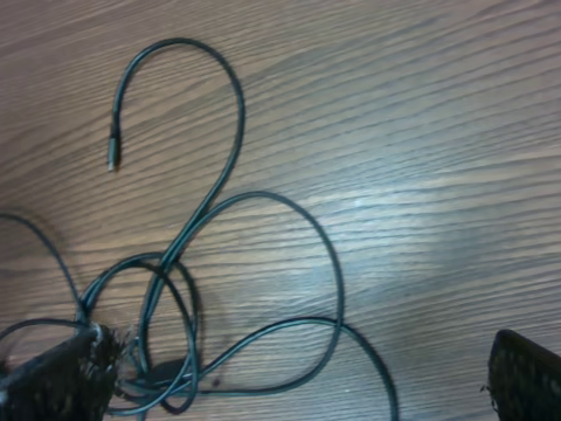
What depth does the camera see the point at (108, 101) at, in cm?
Around 35.2 centimeters.
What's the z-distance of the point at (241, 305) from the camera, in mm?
295 millimeters from the camera.
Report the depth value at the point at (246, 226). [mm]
It's about 302 millimeters away.
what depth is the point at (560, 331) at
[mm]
Roughly 234 millimeters from the viewpoint.
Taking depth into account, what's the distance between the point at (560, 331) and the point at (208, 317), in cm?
Just about 24.9 centimeters.
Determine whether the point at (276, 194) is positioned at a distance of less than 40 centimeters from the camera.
Yes
